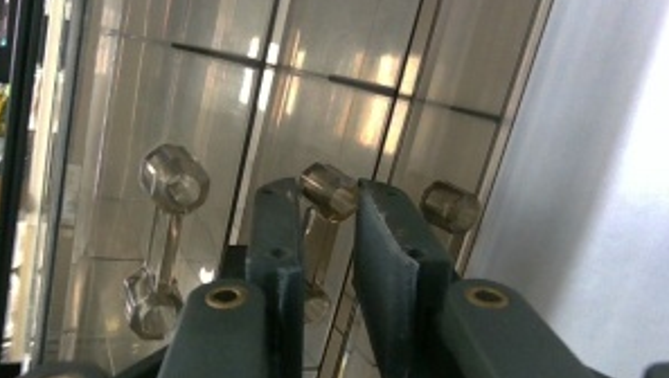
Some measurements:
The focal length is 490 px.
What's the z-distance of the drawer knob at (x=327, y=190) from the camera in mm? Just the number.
92
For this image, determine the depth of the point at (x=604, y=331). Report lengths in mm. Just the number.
111
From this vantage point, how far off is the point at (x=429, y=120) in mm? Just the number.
119
